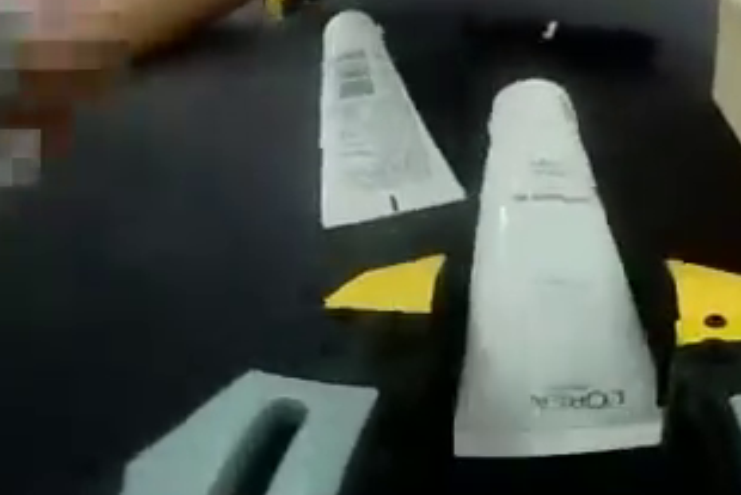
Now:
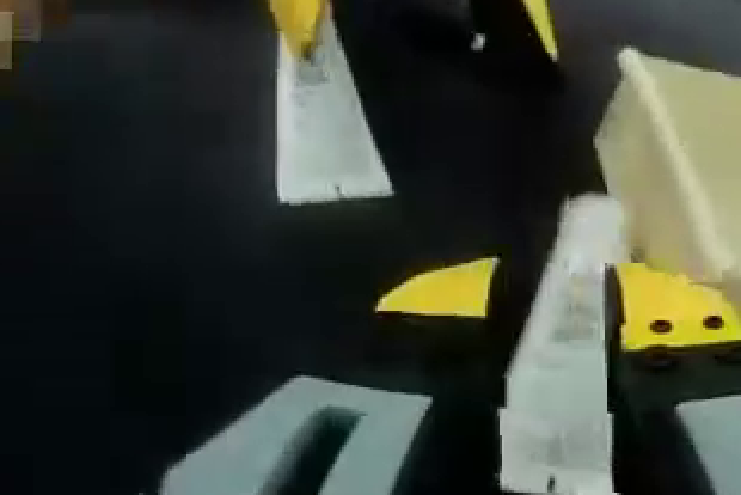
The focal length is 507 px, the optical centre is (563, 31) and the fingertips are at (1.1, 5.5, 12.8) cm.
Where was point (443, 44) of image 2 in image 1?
[514, 44]
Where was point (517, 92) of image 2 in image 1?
[608, 71]
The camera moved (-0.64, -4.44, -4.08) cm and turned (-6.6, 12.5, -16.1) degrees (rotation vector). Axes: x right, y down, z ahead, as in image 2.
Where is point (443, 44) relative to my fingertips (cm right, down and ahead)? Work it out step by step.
In image 1: (514, 44)
Lens distortion: small
Corrected for the turn = (514, 44) rotated by (6.6, -12.5, 16.1) degrees = (406, -46)
Shift in y = -46 − 44 = -90 px
Pixels from centre = -46 − 31 = -77 px
Depth = (focal length × move down − pixels from centre × move ahead) ÷ shift = (507 × (-4.44) − (-77) × (-4.08)) ÷ (-90) = (-2251.08 − 314.16) ÷ (-90) = -2565.24 ÷ (-90) = 28.5 cm
Right of the camera ≈ -6.9 cm
Down from the camera ≈ 0.7 cm
Offset = (right, down, depth) − fingertips = (-6.9, 0.7, 28.5) − (1.1, 5.5, 12.8) = (-8.0, -4.8, 15.7) cm
Between the fingers? no
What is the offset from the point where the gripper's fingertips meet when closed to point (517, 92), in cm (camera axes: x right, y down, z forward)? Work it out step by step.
In image 1: (608, 71)
Lens distortion: small
Corrected for the turn = (608, 71) rotated by (6.6, -12.5, 16.1) degrees = (494, 8)
Shift in y = 8 − 92 = -84 px
Pixels from centre = 8 − 31 = -23 px
Depth = (focal length × move down − pixels from centre × move ahead) ÷ shift = (507 × (-4.44) − (-23) × (-4.08)) ÷ (-84) = (-2251.08 − 93.84) ÷ (-84) = -2344.92 ÷ (-84) = 27.9 cm
Right of the camera = (x − centre x) × depth ÷ focal length = (517 − 563) × 27.9 ÷ 507 = -2.5 cm
Down from the camera = (y − centre y) × depth ÷ focal length = (92 − 31) × 27.9 ÷ 507 = 3.4 cm
Offset = (right, down, depth) − fingertips = (-2.5, 3.4, 27.9) − (1.1, 5.5, 12.8) = (-3.6, -2.1, 15.1) cm
Between the fingers? no
